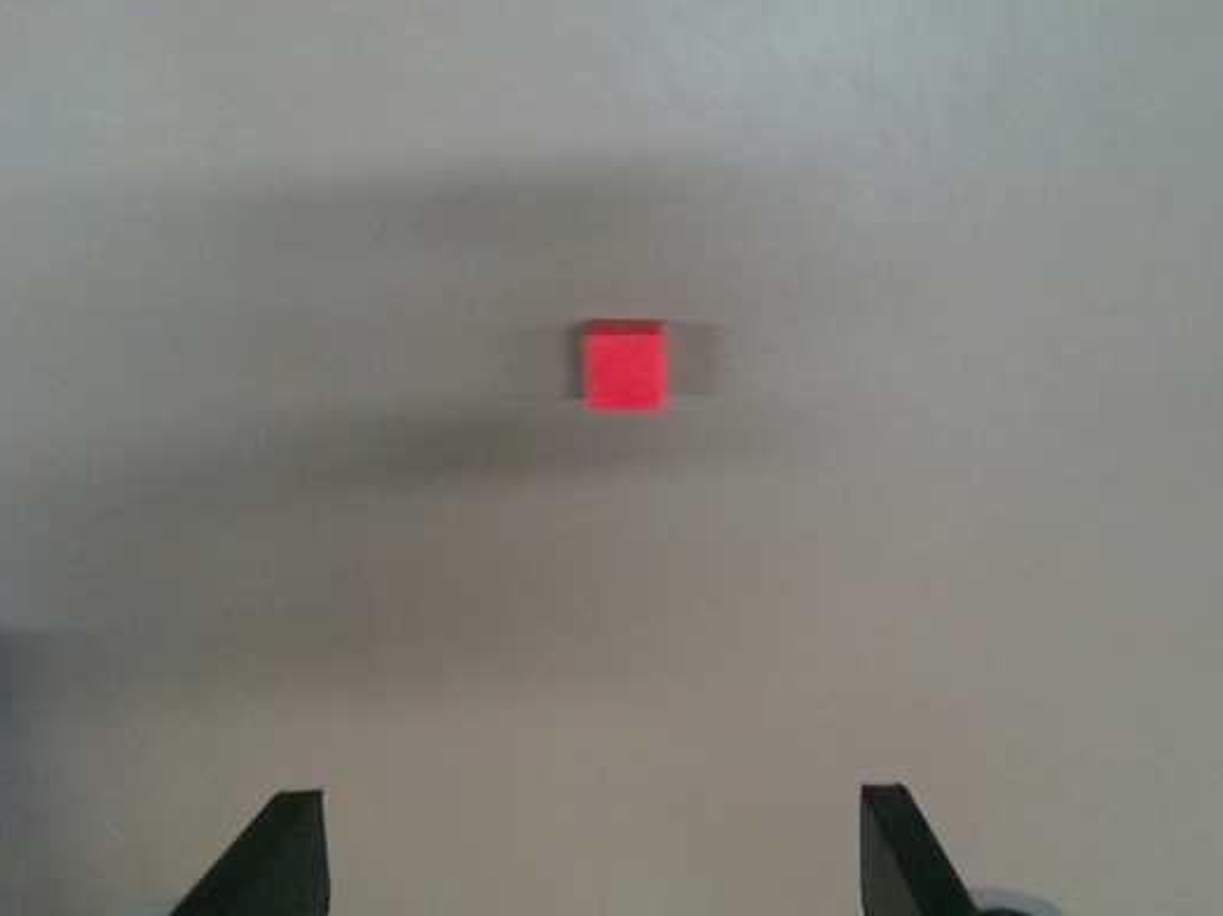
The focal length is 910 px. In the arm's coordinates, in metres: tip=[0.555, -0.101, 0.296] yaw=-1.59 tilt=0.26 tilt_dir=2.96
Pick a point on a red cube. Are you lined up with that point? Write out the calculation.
Red cube: pixel (619, 347)
Going straight down, the gripper lands at: (648, 382)
Offset right in the image ≈ -0.013 m
Offset up in the image ≈ 0.017 m
Image right, in the arm's axes = (cos(yaw), sin(yaw)) = (cos(-1.59), sin(-1.59)) = (-0.019, -1.000)
Image up, in the arm's axes = (-sin(yaw), cos(yaw)) = (1.000, -0.019)
Move = offset right × image right + offset up × image up = -0.013 × (-0.019, -1.000) + 0.017 × (1.000, -0.019) = (0.017, 0.013) m
Goal = tip + move = (0.555, -0.101) + (0.017, 0.013) = (0.572, -0.088) m
Distance to move = √(0.017² + 0.013²) = 0.021 m
Lined up (within 0.02 m)? 0.021 ≥ 0.02, so no
